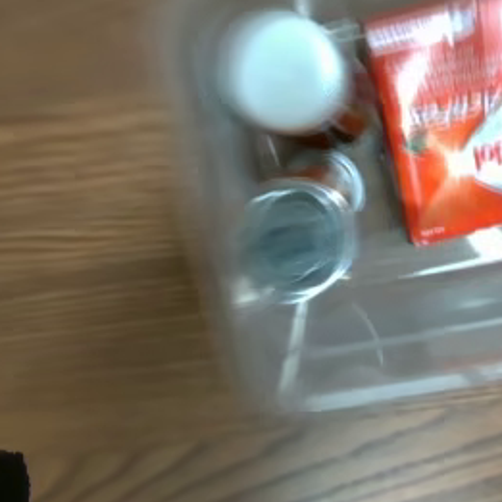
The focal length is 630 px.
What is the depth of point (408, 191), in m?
0.24
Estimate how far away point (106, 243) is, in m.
0.28
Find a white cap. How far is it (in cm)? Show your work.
Position in the image: (285, 75)
Endpoints: (220, 72), (349, 72)
Size in pixels = 349 - 220 = 129 px
True size: about 3.2 cm
Distance from the camera = focal length * true size / size in pixels = 630 * 3.2 / 129 = 15.6 cm
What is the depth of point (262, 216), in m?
0.20
